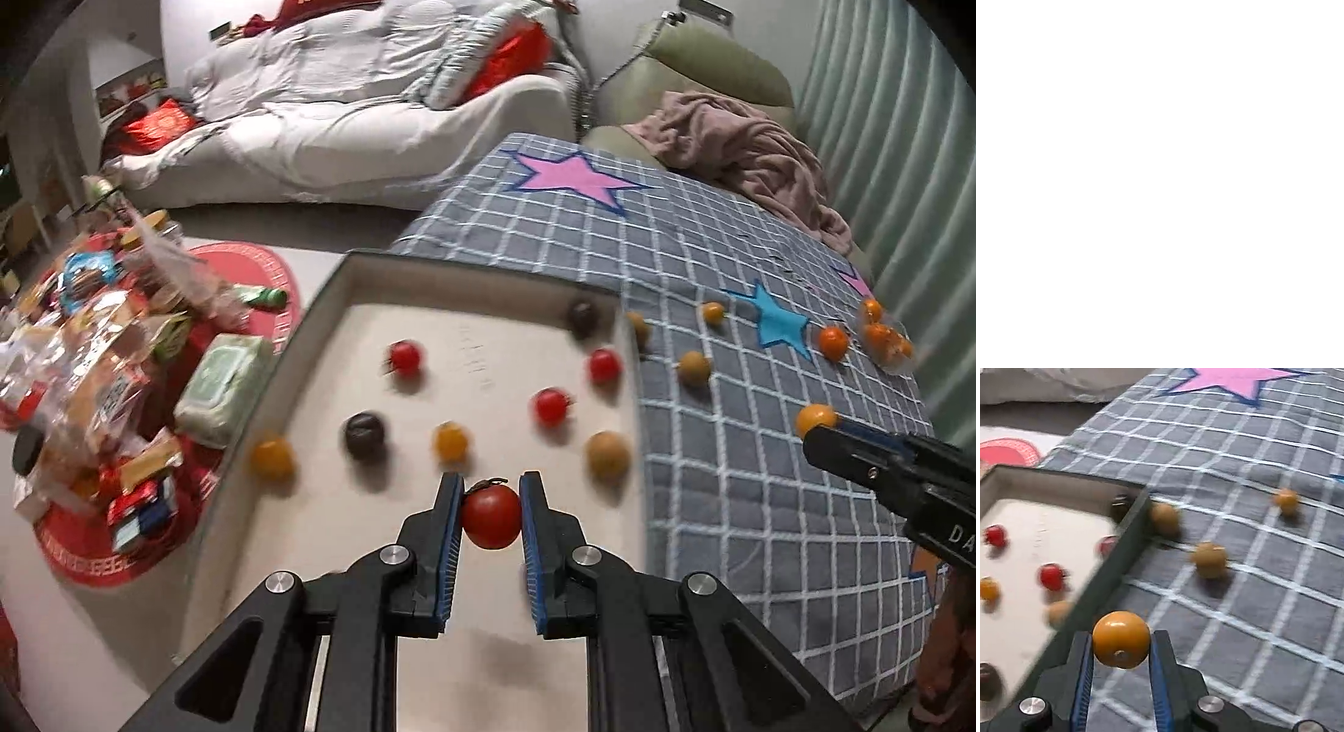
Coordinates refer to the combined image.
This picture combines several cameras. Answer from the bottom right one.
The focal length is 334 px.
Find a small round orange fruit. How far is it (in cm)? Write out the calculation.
Pixel: (1120, 639)
Edges: (1092, 640), (1150, 640)
Size in pixels = 1150 - 1092 = 58 px
Real size ≈ 2.1 cm
Depth = focal length * real size / size in pixels = 334 * 2.1 / 58 = 12.1 cm
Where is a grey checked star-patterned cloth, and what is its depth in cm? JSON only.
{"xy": [1317, 622], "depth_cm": 18.7}
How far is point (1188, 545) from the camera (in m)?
0.257
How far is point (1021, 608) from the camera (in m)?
0.263
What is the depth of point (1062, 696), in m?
0.085
